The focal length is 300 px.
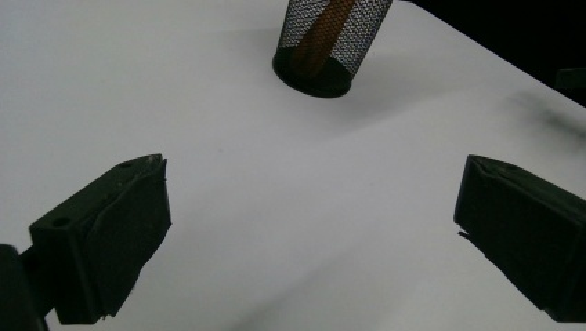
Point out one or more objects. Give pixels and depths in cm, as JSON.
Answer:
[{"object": "brush handle", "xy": [319, 39], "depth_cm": 24.3}]

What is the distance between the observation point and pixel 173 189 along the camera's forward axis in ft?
0.572

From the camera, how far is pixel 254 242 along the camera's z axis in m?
0.167

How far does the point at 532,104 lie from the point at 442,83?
160 mm

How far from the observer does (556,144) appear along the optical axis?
36.4 cm

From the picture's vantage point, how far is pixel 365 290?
16.7cm

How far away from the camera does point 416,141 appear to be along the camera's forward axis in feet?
0.920

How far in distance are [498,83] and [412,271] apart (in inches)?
15.68

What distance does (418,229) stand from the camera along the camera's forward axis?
208 mm

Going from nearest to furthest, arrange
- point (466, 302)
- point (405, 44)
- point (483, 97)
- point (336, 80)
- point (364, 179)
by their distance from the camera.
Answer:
point (466, 302), point (364, 179), point (336, 80), point (483, 97), point (405, 44)

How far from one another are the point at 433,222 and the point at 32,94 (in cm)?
28.3

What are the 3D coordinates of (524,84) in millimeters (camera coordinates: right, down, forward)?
(367, -129, 472)

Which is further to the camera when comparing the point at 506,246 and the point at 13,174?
the point at 13,174

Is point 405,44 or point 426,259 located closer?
point 426,259

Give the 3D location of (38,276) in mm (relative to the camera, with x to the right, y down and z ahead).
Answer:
(-48, 21, 56)

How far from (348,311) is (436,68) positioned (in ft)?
1.227

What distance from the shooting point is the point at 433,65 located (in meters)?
0.418

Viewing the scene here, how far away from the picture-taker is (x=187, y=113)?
0.716ft
